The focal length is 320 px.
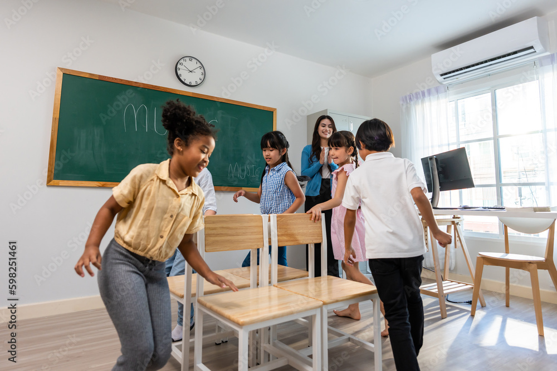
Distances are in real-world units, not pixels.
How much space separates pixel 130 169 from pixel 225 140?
982 mm

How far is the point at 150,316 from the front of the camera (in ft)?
3.42

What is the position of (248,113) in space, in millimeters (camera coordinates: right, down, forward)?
(-331, -805, 3555)

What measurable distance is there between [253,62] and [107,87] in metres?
1.59

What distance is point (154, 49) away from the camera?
303 cm

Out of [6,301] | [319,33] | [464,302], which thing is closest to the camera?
[6,301]

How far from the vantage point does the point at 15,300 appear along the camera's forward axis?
2.40 metres

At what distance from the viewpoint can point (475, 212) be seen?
96.3 inches

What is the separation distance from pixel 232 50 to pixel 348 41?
4.31ft

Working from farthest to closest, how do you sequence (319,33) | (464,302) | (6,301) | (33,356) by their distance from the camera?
1. (319,33)
2. (464,302)
3. (6,301)
4. (33,356)

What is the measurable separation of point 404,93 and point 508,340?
10.6 ft

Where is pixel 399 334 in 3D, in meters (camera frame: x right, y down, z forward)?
(0.51, 0.62, 1.34)

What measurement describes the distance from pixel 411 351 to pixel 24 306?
2.71 metres

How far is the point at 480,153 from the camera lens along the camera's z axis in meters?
3.62

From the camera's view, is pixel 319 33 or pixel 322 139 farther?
pixel 319 33

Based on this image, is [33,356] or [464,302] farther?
[464,302]

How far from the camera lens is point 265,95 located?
371 centimetres

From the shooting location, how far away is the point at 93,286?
8.84ft

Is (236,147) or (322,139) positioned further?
(236,147)

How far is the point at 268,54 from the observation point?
3.77 m

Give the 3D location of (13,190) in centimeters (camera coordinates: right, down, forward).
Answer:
(-202, 4, 243)

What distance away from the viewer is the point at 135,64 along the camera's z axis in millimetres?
2930

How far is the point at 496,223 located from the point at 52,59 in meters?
4.52
